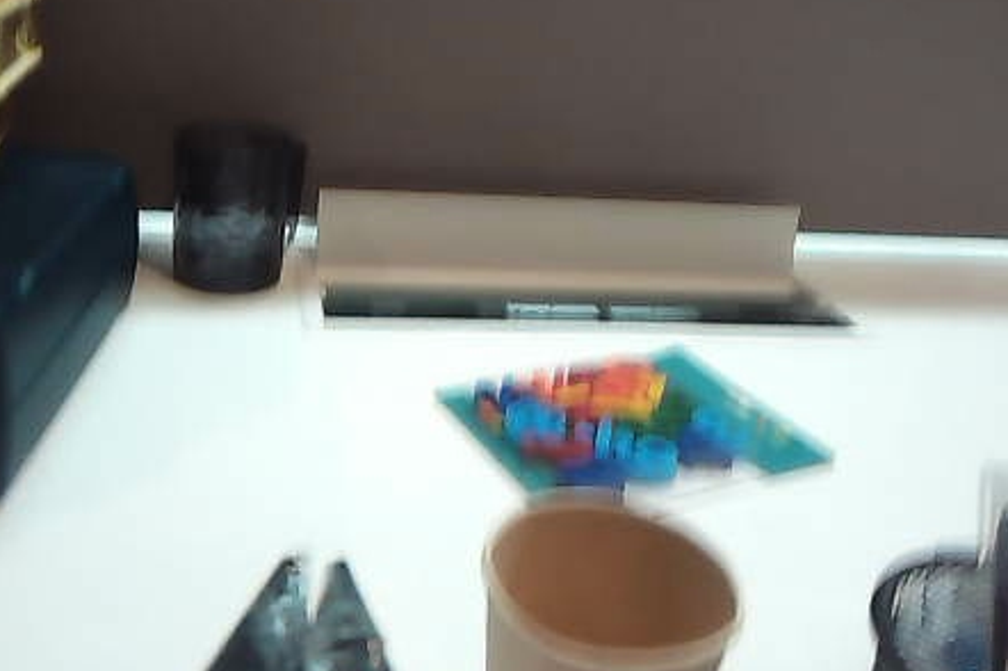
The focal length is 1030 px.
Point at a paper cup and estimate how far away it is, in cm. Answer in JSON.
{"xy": [612, 612], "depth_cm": 34.1}
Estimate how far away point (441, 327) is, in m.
0.665
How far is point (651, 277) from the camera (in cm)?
77.5
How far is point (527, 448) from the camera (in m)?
0.524
